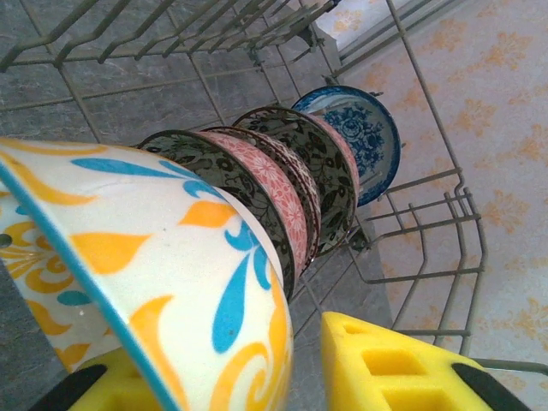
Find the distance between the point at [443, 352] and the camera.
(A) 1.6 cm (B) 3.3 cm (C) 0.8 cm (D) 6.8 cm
(D) 6.8 cm
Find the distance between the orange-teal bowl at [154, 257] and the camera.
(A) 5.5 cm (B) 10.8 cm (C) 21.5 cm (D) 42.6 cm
(A) 5.5 cm
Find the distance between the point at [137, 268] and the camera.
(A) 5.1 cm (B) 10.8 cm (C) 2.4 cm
(A) 5.1 cm
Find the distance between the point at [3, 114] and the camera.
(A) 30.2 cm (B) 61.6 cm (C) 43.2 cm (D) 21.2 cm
(D) 21.2 cm
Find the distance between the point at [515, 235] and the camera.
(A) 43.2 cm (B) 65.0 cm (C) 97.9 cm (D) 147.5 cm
(A) 43.2 cm
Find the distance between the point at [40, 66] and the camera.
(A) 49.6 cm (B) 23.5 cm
(B) 23.5 cm
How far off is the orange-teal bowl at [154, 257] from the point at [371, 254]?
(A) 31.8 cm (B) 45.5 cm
(B) 45.5 cm
